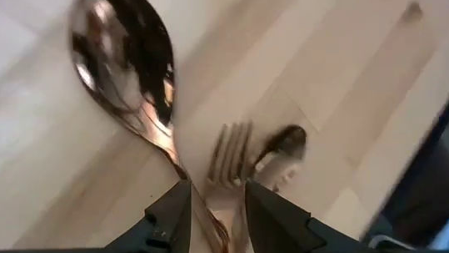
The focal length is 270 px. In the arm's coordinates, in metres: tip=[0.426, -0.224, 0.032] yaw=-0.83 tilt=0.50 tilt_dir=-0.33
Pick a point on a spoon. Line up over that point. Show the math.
Spoon: at (127, 76)
Where the gripper would land: (181, 177)
Gap right in the image ≈ -0.028 m
Gap up in the image ≈ 0.051 m
Image right, in the arm's axes = (cos(yaw), sin(yaw)) = (cos(-0.83), sin(-0.83)) = (0.675, -0.738)
Image up, in the arm's axes = (-sin(yaw), cos(yaw)) = (0.738, 0.675)
Move = gap right × image right + gap up × image up = -0.028 × (0.675, -0.738) + 0.051 × (0.738, 0.675) = (0.019, 0.055) m
Target = tip + move = (0.426, -0.224) + (0.019, 0.055) = (0.445, -0.169) m
Distance to move = √(0.019² + 0.055²) = 0.058 m
Lined up before the move (within 0.02 m)? 0.058 ≥ 0.02, so no
